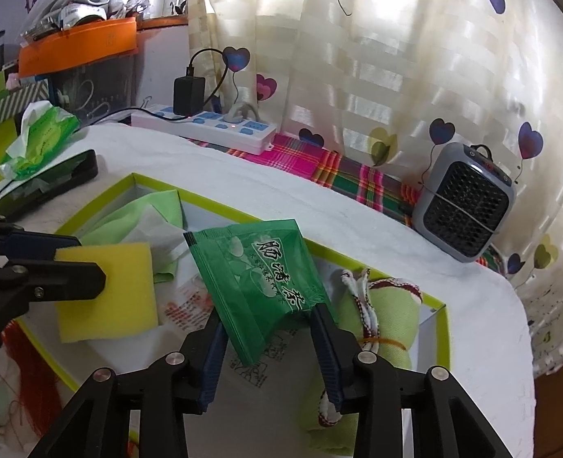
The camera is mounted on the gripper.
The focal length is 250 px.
Measured from the camera, pixel (304,108) is 38.2 centimeters away.
Going straight from pixel (209,418) to pixel (236,98) covers 44.1 centimeters.
As far as I can tell, pixel (236,98) is 39.2 centimeters from the camera.
